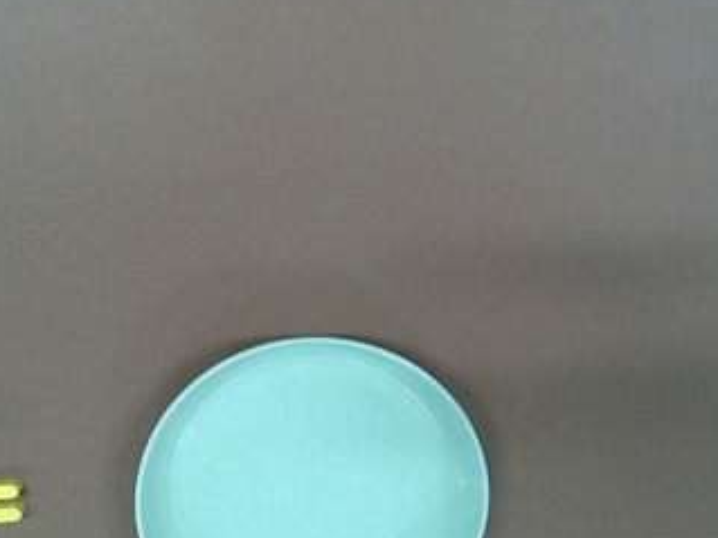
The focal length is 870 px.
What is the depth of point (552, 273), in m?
0.49
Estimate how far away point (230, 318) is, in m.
0.49
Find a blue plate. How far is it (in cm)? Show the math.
Position in the image: (313, 494)
Edges: (136, 499), (487, 499)
Size in the image = 487 - 136 = 351 px
Actual size: about 19.7 cm
Distance = focal length * actual size / size in the image = 870 * 19.7 / 351 = 48.8 cm
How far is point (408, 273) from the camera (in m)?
0.49
